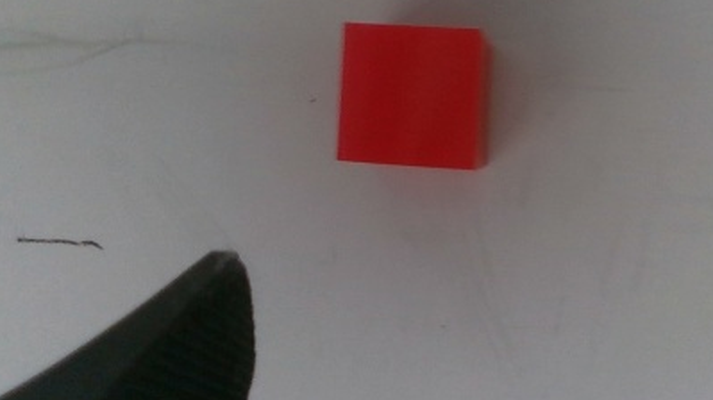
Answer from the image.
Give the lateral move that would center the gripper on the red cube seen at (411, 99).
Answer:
My estimate is 0.021 m left.
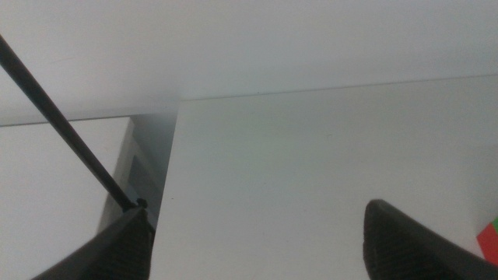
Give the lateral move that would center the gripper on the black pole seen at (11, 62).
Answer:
My estimate is 0.239 m left.
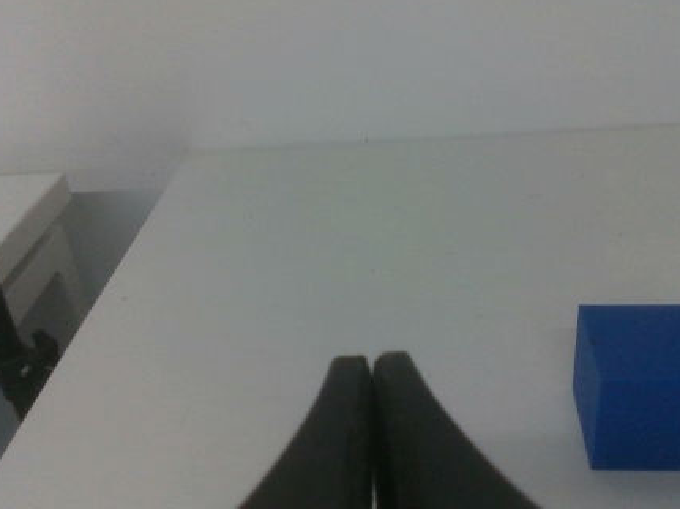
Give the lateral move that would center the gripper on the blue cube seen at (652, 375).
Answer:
My estimate is 0.112 m right.
